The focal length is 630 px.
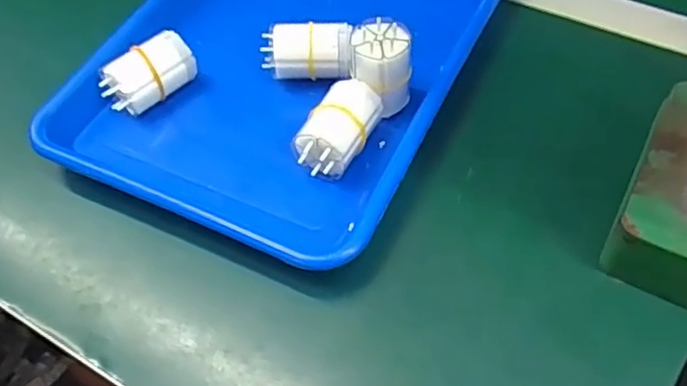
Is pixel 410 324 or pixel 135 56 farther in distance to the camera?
pixel 135 56

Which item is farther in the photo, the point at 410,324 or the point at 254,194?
the point at 254,194

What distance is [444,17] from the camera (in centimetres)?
51.6

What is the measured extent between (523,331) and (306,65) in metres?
0.231

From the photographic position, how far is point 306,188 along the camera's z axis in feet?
1.346

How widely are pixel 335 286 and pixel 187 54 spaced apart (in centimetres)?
20.3

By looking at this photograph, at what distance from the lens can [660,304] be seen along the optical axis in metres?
0.329

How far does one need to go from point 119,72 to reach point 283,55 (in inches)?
4.56

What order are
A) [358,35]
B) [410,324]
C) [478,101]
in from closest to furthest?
[410,324], [358,35], [478,101]

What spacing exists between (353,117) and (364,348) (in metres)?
0.141

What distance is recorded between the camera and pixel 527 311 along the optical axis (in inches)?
13.85

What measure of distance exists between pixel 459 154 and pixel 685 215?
141mm

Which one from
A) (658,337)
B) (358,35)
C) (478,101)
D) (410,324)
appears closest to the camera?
(658,337)

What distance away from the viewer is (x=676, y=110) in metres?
0.377

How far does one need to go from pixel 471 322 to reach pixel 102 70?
0.988 feet

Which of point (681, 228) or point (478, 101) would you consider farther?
point (478, 101)

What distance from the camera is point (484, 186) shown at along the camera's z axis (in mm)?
405

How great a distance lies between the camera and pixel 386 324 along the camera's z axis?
1.196 ft

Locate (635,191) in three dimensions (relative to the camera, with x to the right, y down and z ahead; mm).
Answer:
(163, -1, 350)

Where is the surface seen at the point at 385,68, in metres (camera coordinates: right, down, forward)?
(0.027, -0.079, 0.400)

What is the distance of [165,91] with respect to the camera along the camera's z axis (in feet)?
1.466

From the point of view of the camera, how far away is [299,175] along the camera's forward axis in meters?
0.416

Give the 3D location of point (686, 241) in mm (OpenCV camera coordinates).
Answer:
(178, 25, 325)
